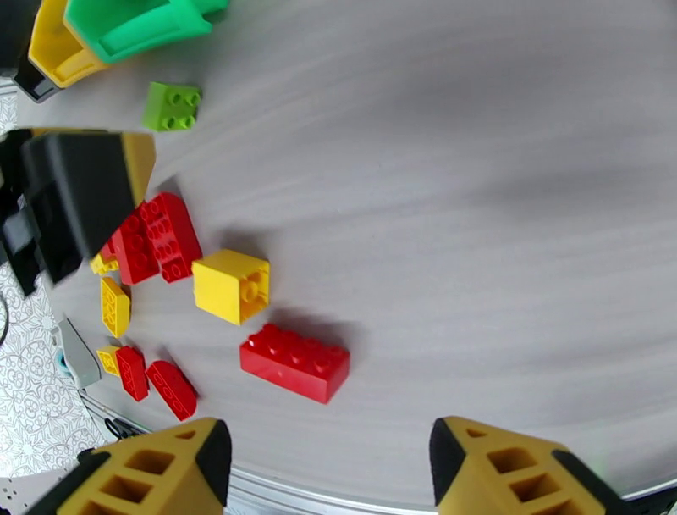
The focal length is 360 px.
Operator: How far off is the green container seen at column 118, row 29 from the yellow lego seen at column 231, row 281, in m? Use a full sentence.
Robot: The vector from the yellow lego seen at column 231, row 281 to the green container seen at column 118, row 29 has a length of 0.199 m.
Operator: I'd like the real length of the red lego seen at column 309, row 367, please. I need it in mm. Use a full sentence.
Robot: A ruler laid along the red lego seen at column 309, row 367 would read about 64 mm.
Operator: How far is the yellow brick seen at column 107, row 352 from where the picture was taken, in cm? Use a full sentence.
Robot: In camera coordinates, the yellow brick seen at column 107, row 352 has a depth of 35.6 cm.
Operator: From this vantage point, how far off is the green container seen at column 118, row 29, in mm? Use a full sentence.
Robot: The camera sees the green container seen at column 118, row 29 at a depth of 168 mm.
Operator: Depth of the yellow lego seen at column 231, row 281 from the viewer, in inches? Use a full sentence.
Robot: The z-distance from the camera to the yellow lego seen at column 231, row 281 is 7.8 in.
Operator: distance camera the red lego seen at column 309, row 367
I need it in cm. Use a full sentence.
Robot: The red lego seen at column 309, row 367 has a depth from the camera of 19.9 cm.
